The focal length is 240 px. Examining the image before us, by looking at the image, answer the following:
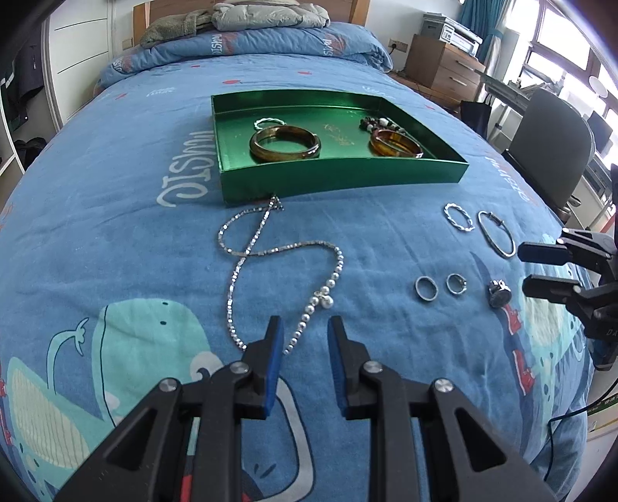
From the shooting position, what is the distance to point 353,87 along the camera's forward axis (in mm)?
494

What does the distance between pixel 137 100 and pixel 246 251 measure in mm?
562

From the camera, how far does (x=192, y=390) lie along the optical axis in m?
0.068

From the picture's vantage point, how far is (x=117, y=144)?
0.240m

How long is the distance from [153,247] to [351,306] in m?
0.152

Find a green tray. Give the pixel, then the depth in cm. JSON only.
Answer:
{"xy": [340, 181], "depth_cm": 20.2}

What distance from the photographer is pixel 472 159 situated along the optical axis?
34.5 centimetres

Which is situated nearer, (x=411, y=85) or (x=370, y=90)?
(x=370, y=90)

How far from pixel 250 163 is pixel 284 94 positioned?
18.1 centimetres

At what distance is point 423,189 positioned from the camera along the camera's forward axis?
23.5cm

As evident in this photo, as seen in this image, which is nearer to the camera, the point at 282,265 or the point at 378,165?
the point at 282,265

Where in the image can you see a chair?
(548, 142)

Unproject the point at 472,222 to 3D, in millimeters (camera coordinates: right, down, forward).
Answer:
(190, -43, 220)

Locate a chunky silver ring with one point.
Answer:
(499,293)

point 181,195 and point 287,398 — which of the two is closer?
point 287,398

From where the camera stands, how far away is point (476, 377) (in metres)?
0.130

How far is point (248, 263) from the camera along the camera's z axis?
0.522ft

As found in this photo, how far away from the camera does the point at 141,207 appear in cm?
17.3

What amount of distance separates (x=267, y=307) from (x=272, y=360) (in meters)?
0.061

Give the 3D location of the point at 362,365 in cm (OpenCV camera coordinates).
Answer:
(2.1, 3.9, 8.0)
